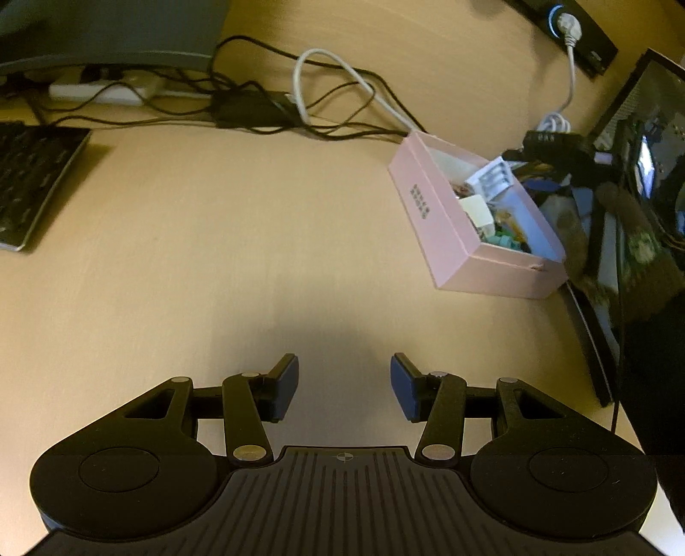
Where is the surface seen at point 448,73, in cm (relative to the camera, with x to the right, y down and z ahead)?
(15.4, -30.8, 37.6)

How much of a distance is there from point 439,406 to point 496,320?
10.37 inches

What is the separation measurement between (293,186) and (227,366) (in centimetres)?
19.8

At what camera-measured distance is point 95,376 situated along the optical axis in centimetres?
14.3

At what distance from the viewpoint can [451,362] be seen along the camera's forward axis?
0.825ft

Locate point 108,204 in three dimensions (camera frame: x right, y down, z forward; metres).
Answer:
(-0.199, -0.067, 0.212)

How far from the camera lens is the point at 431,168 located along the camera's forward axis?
324 millimetres

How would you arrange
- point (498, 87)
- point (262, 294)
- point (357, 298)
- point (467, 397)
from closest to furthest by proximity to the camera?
point (467, 397) → point (262, 294) → point (357, 298) → point (498, 87)

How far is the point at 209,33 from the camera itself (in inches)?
8.07

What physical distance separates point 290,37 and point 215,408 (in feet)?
1.430

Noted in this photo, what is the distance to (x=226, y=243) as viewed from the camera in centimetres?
23.8

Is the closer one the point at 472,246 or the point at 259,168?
the point at 472,246

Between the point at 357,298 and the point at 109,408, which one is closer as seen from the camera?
the point at 109,408

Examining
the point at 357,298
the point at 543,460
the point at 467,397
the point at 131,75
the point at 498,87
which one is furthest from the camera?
the point at 498,87

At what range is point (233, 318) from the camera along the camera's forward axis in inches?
8.01

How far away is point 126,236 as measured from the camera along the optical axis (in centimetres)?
20.4

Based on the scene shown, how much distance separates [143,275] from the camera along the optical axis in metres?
0.193

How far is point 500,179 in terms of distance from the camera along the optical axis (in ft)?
1.325

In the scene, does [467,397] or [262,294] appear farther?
[262,294]

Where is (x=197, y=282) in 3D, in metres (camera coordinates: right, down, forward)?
(-0.102, 0.000, 0.208)

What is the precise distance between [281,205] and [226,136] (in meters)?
0.130

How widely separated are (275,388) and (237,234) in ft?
0.580

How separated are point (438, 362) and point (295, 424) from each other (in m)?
0.127
